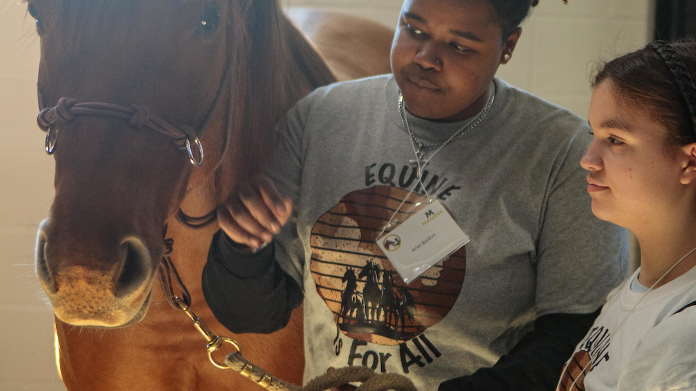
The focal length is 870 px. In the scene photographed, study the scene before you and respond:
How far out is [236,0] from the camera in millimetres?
1269

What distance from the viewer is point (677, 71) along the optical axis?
0.98 metres

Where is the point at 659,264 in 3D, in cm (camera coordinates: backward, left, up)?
(-100, -37, -8)

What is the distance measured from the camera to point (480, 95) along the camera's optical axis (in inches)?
47.8

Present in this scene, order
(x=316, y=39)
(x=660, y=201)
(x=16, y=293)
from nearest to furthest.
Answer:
(x=660, y=201), (x=316, y=39), (x=16, y=293)

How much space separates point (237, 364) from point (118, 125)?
342mm

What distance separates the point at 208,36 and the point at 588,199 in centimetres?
56

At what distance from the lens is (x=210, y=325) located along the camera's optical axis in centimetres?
146

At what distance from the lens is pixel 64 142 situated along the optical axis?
3.62 feet

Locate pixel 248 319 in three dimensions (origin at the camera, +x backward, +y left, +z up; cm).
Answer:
(-126, 14, -17)

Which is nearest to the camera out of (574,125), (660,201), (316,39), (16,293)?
(660,201)

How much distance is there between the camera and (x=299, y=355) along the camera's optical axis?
150 centimetres

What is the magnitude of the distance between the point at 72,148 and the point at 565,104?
6.16 feet

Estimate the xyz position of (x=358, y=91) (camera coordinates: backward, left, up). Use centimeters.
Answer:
(-131, -2, 16)

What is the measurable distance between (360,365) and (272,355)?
1.07ft

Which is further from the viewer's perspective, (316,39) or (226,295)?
(316,39)

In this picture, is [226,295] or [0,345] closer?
[226,295]

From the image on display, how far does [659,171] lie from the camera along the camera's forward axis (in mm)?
977

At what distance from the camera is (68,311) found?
3.53 feet

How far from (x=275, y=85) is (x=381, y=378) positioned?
52cm

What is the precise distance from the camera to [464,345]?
1176 millimetres

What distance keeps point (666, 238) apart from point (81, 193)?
0.69 metres

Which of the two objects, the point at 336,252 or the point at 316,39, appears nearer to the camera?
the point at 336,252
